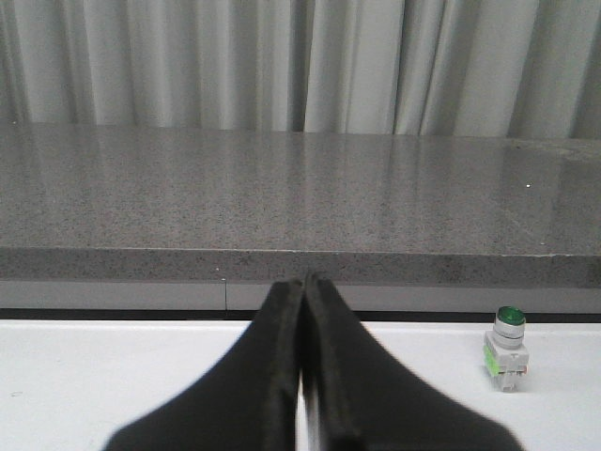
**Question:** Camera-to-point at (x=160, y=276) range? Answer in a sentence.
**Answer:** It's about 20.9 inches away.

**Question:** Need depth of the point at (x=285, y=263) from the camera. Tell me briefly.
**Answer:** Maybe 20.8 inches.

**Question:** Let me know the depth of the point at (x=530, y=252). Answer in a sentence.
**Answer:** That's 20.7 inches.

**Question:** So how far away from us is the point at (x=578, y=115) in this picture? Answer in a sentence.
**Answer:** That's 44.6 inches.

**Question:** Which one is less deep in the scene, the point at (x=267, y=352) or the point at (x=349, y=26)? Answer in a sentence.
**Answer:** That would be the point at (x=267, y=352).

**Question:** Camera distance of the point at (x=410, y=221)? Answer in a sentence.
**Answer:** The point at (x=410, y=221) sits about 23.9 inches away.

